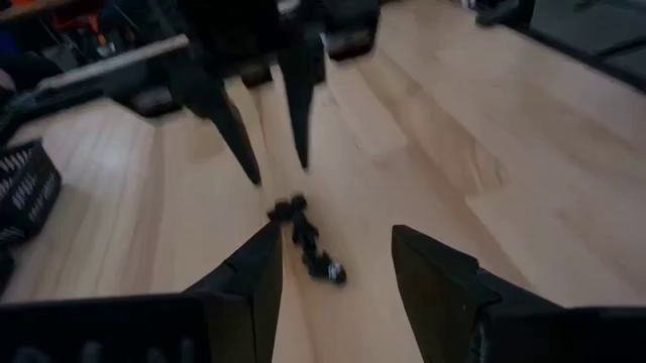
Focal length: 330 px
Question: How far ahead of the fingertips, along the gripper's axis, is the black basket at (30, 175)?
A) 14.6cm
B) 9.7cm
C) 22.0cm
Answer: C

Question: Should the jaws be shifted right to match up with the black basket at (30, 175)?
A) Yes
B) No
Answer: B

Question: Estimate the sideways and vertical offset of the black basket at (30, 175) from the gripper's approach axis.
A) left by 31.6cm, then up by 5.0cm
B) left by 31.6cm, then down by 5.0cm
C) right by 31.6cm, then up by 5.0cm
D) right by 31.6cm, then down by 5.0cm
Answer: B

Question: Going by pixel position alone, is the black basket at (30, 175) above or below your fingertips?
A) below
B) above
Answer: B

